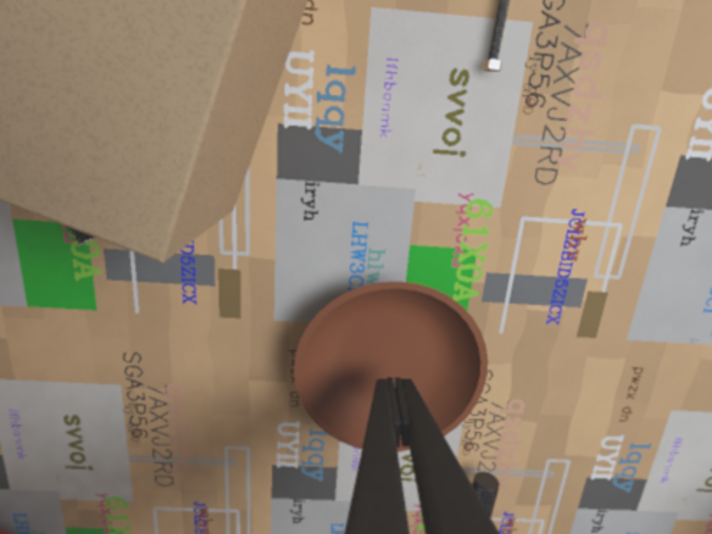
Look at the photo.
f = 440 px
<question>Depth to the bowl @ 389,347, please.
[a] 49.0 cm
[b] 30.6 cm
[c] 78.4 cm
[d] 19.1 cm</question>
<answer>d</answer>
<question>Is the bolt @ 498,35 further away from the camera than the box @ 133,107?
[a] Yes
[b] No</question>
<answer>a</answer>
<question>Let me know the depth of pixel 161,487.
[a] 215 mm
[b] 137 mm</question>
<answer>a</answer>
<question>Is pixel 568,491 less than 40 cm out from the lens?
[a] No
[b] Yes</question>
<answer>b</answer>
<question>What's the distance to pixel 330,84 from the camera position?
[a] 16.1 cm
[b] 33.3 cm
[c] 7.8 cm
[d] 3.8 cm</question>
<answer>a</answer>
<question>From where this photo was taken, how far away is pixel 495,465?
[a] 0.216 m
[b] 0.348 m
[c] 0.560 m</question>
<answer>a</answer>
